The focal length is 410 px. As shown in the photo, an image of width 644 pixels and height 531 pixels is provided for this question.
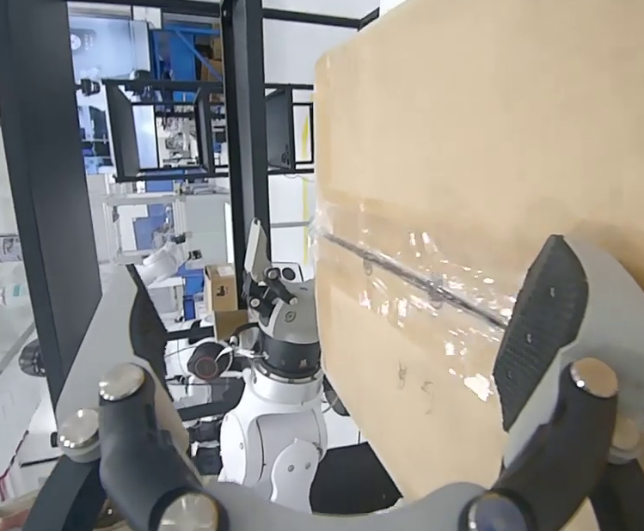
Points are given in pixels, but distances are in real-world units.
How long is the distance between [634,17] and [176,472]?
130mm

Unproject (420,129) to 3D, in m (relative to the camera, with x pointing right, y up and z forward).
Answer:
(0.042, 0.058, 0.175)

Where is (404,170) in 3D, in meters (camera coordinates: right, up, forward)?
(0.038, 0.043, 0.192)

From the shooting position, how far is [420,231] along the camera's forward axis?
0.18 m

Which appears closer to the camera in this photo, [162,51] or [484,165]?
[484,165]

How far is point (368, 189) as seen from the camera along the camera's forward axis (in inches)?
9.12

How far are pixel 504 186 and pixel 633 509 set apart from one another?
0.09 metres

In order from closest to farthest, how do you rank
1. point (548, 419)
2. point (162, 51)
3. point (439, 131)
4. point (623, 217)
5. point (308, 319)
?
point (548, 419) < point (623, 217) < point (439, 131) < point (308, 319) < point (162, 51)

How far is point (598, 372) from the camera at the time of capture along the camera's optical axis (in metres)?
0.07

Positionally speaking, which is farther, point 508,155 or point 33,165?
point 33,165

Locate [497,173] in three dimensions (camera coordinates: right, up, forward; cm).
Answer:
(5.9, 2.9, 13.4)

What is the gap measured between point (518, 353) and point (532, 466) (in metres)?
0.03

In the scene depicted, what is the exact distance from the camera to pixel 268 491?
1.407ft

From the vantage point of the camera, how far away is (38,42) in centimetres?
61.0

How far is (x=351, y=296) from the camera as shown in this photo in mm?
274

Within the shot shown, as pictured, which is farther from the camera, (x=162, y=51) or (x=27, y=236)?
(x=162, y=51)

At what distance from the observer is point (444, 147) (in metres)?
0.16

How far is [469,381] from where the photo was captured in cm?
16.6

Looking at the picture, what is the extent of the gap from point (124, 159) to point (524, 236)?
1594mm

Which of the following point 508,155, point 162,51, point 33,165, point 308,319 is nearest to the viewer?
point 508,155

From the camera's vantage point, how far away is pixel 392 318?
0.23 meters

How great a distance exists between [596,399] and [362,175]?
18.3cm
